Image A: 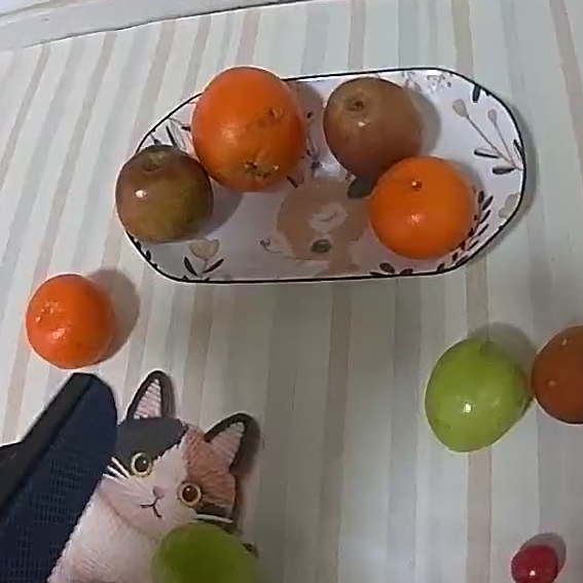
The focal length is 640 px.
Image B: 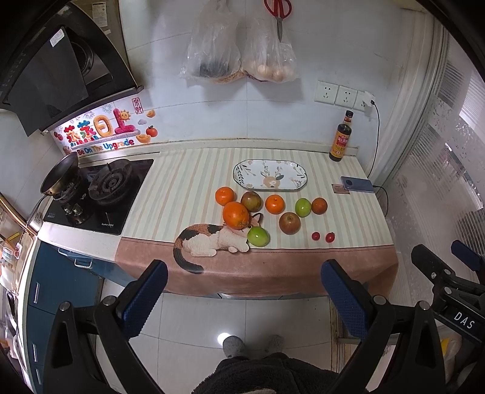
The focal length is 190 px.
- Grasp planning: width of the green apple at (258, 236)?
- 0.06m
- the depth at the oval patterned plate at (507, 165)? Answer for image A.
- 0.40m
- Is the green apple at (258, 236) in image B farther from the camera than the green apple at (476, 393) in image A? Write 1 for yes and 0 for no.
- 1
